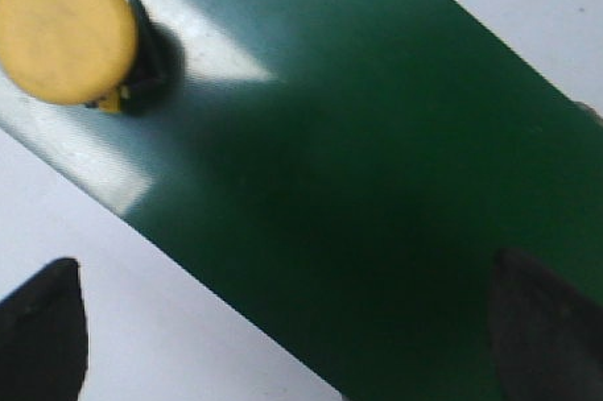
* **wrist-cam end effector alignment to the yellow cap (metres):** 0.062 to the left, 0.037 up
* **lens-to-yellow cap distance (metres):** 0.170
